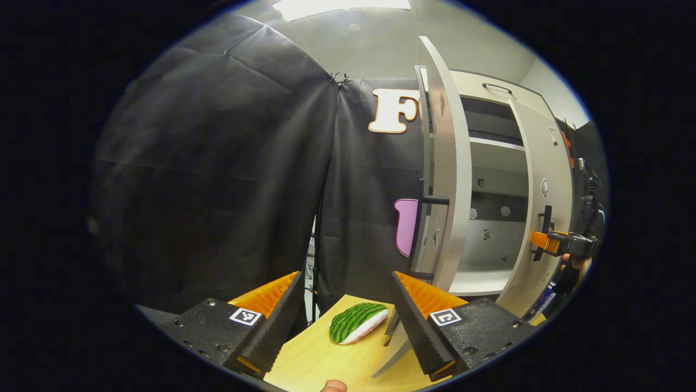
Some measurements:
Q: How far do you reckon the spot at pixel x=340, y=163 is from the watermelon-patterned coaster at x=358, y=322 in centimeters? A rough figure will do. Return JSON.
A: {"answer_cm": 71}
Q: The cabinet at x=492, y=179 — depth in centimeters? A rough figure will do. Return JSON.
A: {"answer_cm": 50}
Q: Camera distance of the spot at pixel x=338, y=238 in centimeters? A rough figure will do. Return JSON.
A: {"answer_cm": 74}
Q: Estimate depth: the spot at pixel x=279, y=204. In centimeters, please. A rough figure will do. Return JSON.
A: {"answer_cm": 51}
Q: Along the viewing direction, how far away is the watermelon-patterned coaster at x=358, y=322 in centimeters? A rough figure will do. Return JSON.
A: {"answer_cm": 44}
